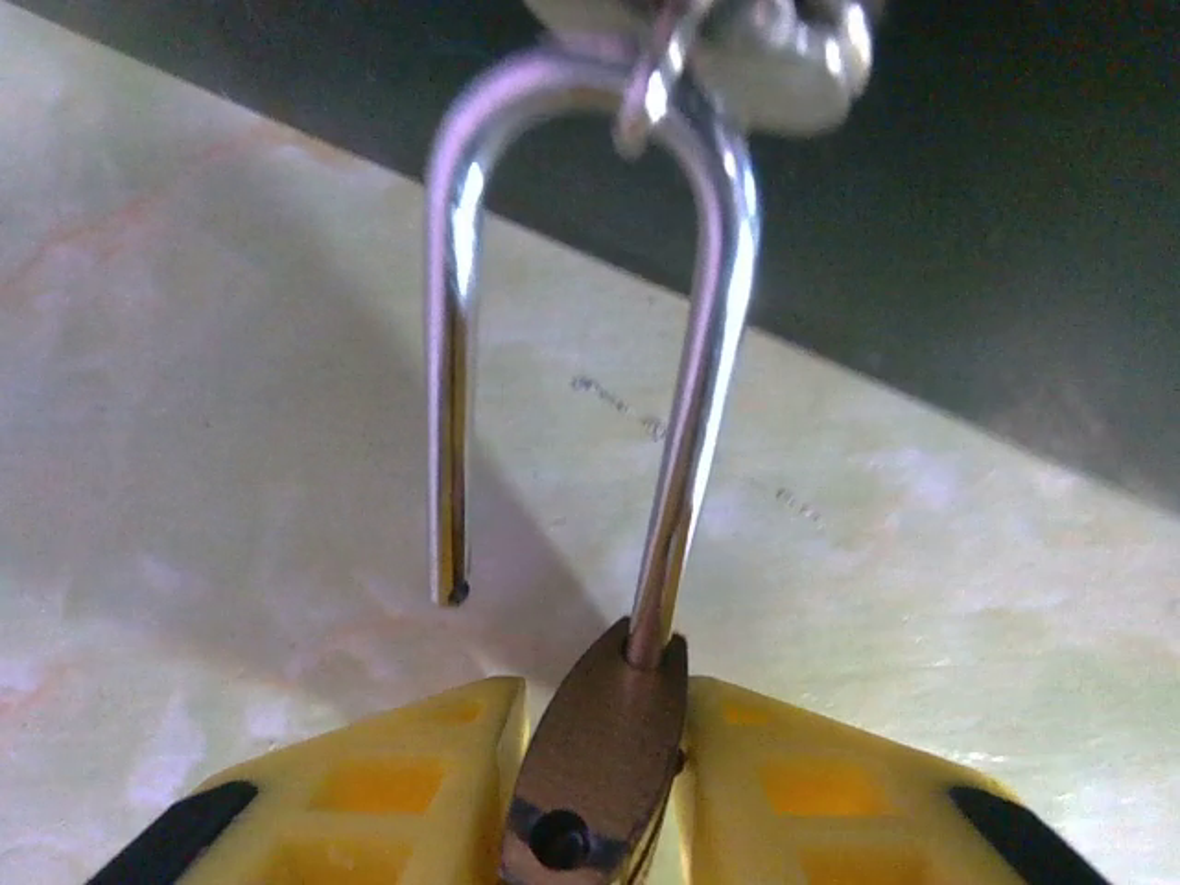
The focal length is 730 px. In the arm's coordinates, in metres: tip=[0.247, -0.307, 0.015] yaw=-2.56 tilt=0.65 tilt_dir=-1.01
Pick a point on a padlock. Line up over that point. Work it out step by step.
Padlock: at (594, 782)
Going straight down, the gripper lands at: (598, 668)
Gap right in the image: about -0.001 m
Gap up in the image: about -0.008 m
Image right, in the arm's axes = (cos(yaw), sin(yaw)) = (cos(-2.56), sin(-2.56)) = (-0.836, -0.549)
Image up, in the arm's axes = (-sin(yaw), cos(yaw)) = (0.549, -0.836)
Move = gap right * image right + gap up * image up = -0.001 * (-0.836, -0.549) + (-0.008) * (0.549, -0.836) = (-0.004, 0.007) m
Goal = tip + move = (0.247, -0.307) + (-0.004, 0.007) = (0.243, -0.300) m
Length of the move = sqrt((-0.004)^2 + 0.007^2) = 0.008 m
Already lined up (within 0.02 m)? 0.008 < 0.02, so yes
